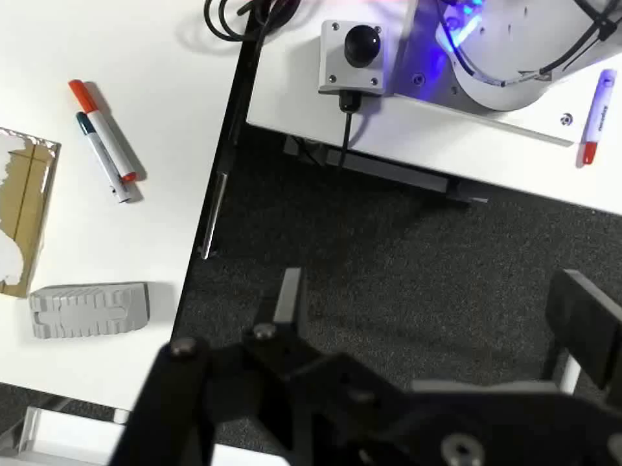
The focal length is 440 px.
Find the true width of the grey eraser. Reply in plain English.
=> 2.5 in, roughly.
